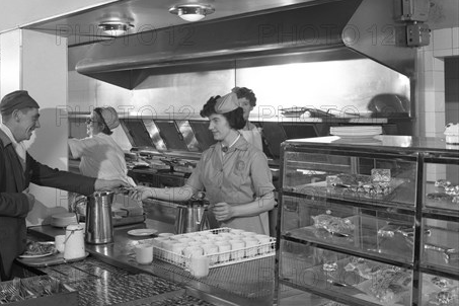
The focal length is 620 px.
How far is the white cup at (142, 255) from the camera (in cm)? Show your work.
Endpoints: (144, 244), (144, 264)
True size ≈ 10.1 cm
Size in pixels = 264 - 244 = 20 px
Depth = focal length × true size / size in pixels = 620 × 10.1 / 20 = 313.1 cm
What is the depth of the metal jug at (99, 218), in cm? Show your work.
Endpoints: (100, 191), (99, 245)
True size ≈ 30.7 cm
Size in pixels = √((100 - 99)² + (245 - 191)²) = 54 px
Depth = focal length × true size / size in pixels = 620 × 30.7 / 54 = 352.5 cm
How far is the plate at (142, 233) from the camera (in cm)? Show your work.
Endpoints: (127, 233), (157, 232)
True size ≈ 18.2 cm
Size in pixels = √((157 - 127)² + (233 - 232)²) = 30 px
Depth = focal length × true size / size in pixels = 620 × 18.2 / 30 = 376.1 cm
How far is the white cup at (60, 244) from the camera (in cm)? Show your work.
Endpoints: (61, 234), (59, 252)
True size ≈ 10.3 cm
Size in pixels = √((61 - 59)² + (252 - 234)²) = 18 px
Depth = focal length × true size / size in pixels = 620 × 10.3 / 18 = 354.8 cm
